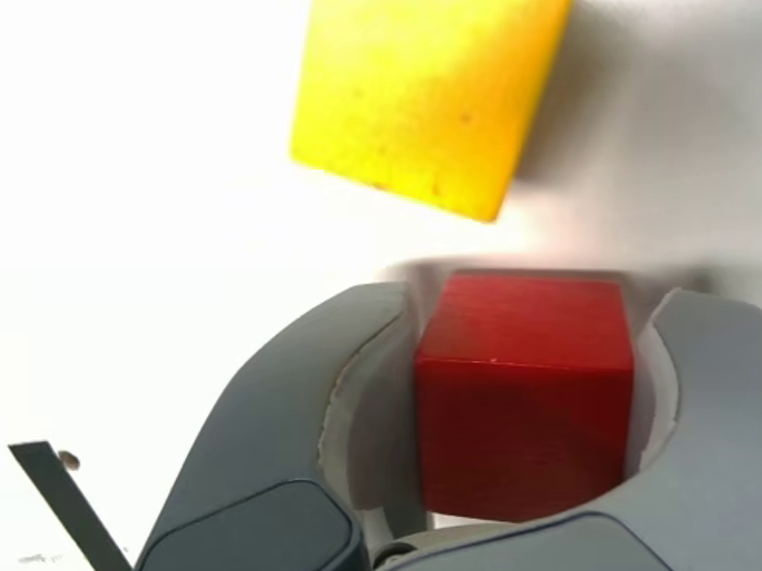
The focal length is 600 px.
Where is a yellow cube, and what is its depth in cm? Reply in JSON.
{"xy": [428, 64], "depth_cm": 9.8}
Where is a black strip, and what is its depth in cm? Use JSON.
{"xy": [37, 459], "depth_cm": 22.5}
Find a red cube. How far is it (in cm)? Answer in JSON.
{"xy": [523, 357], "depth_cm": 11.1}
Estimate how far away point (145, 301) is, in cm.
18.2
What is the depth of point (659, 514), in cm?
6.2
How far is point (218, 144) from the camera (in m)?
0.154
